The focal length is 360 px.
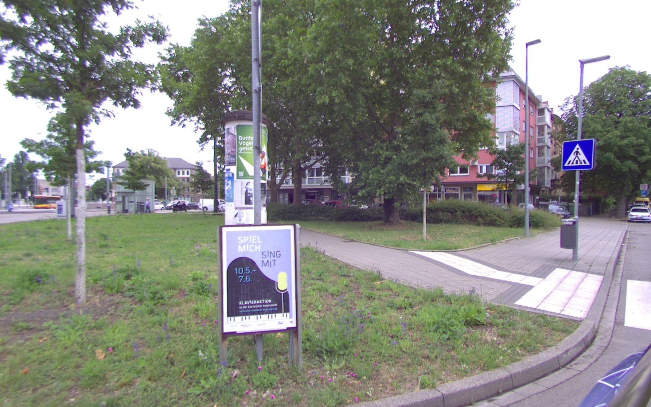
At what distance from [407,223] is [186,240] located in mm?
12783

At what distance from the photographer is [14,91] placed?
15.8 feet

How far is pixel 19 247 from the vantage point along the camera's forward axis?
10759 mm

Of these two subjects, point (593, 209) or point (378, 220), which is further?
point (593, 209)

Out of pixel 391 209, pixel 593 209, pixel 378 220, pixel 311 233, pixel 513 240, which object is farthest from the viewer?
pixel 593 209

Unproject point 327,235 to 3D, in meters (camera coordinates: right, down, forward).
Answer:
(0.10, 1.37, 16.30)

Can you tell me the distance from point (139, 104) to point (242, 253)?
495 cm

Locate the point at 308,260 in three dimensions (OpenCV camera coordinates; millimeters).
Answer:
(-402, 1326, 8763)

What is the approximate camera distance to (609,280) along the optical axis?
7602mm

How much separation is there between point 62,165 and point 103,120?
32.6ft

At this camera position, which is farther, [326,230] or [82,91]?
[326,230]

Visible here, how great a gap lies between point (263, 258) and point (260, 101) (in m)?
6.44

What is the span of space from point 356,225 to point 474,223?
7144mm

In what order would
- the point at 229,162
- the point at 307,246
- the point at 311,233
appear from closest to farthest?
the point at 307,246 → the point at 229,162 → the point at 311,233

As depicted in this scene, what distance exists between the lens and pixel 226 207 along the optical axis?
451 inches

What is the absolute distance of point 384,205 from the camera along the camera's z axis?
72.0 ft

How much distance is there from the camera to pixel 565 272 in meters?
8.00

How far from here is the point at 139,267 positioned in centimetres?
746

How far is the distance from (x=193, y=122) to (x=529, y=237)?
73.8ft

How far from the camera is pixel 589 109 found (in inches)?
1674

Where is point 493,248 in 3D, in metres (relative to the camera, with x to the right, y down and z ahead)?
(5.21, 1.36, 11.33)

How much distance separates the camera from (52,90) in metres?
4.80

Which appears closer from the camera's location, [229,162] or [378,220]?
[229,162]
